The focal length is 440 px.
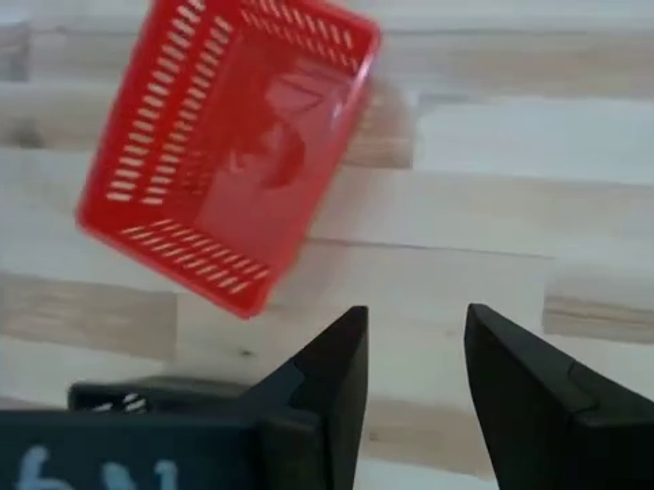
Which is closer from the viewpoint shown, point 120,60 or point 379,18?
point 379,18

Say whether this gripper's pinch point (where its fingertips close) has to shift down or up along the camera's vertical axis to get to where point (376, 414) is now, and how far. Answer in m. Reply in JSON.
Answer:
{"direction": "down", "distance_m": 0.089}

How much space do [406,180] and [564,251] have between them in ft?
0.331

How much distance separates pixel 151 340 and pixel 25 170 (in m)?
0.156

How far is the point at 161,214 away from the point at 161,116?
0.063m

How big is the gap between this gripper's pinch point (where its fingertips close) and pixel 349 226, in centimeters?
17.1

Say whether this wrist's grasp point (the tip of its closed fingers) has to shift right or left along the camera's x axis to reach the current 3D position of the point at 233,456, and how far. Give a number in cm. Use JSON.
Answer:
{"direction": "left", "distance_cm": 2.9}

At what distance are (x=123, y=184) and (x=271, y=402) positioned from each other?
0.239 m

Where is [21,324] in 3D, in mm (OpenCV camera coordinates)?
(-227, 60, 350)

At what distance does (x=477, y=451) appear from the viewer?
0.853 feet

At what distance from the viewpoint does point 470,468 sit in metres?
0.262

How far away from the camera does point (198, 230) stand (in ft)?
0.983

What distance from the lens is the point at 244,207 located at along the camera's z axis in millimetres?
291

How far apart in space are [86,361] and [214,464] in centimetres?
35.0

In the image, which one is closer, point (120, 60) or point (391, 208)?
point (391, 208)

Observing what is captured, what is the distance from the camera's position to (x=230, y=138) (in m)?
0.291

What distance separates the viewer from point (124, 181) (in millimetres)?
267

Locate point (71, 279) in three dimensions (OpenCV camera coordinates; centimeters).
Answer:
(-18.3, 2.5, 33.6)

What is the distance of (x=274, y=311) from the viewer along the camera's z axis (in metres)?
0.293

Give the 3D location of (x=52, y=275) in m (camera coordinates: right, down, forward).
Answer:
(-0.199, 0.022, 0.340)

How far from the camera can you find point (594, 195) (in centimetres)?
23.4

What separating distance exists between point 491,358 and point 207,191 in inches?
9.74

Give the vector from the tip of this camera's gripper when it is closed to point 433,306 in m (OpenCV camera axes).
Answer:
(0.044, 0.019, 0.156)

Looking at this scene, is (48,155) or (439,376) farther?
(48,155)

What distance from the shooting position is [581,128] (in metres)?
0.234
